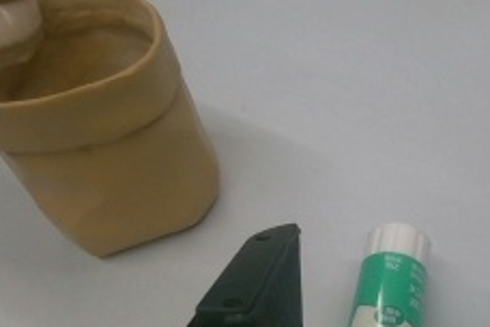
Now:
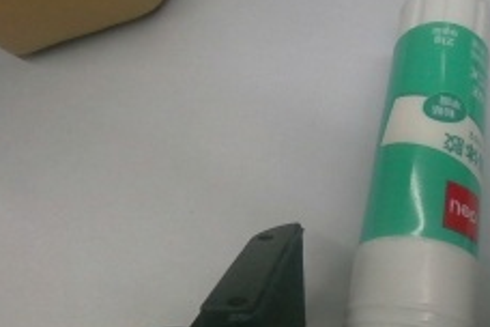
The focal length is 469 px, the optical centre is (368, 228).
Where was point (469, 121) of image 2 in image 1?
[406, 324]
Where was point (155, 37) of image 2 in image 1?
[195, 243]
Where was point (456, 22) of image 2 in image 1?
[401, 252]
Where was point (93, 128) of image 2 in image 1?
[145, 313]
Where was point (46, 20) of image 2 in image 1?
[122, 236]
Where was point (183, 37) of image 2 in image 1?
[215, 244]
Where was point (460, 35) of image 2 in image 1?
[403, 261]
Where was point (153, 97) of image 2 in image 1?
[190, 290]
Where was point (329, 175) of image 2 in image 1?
out of view
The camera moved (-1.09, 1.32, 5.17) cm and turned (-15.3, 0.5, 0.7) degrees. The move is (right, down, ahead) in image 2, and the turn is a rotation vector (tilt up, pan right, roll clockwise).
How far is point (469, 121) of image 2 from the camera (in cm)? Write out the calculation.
Match in image 1: (406, 324)
Lens distortion: small
Without the rotation = (406, 324) rotated by (15.3, -0.5, -0.7) degrees = (402, 197)
Parallax in y = 197 − 121 = 76 px
Pixels from centre = 197 − 228 = -31 px
Depth = (focal length × move down − pixels from centre × move ahead) / parallax = (469 × 1.32 − (-31) × 5.17) / 76 = (619.08 − (-160.27)) / 76 = 779.35 / 76 = 10.3 cm
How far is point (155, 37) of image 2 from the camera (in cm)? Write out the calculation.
Match in image 1: (195, 243)
Lens distortion: small
Without the rotation = (195, 243) rotated by (15.3, -0.5, -0.7) degrees = (185, 118)
Parallax in y = 118 − 37 = 81 px
Pixels from centre = 118 − 228 = -110 px
Depth = (focal length × move down − pixels from centre × move ahead) / parallax = (469 × 1.32 − (-110) × 5.17) / 81 = (619.08 − (-568.7)) / 81 = 1187.78 / 81 = 14.7 cm
